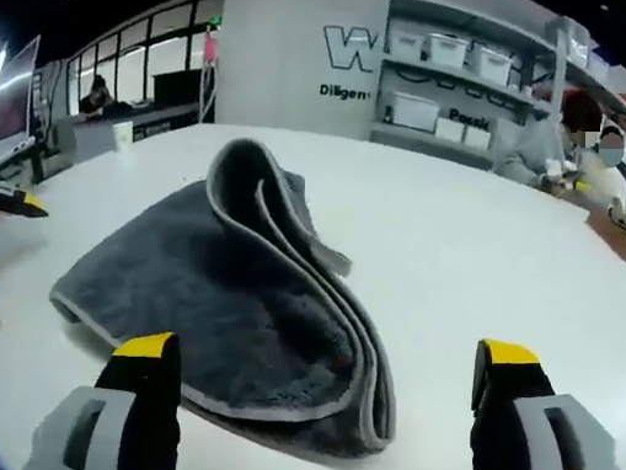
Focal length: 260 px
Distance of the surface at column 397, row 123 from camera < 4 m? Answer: Yes.
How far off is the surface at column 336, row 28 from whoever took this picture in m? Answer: Roughly 1.93 m.
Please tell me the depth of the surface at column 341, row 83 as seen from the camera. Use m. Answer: Somewhere near 2.21 m.
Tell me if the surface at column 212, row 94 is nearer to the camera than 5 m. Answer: Yes.
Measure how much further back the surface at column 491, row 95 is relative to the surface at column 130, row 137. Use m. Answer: Depth difference is 1.19 m.
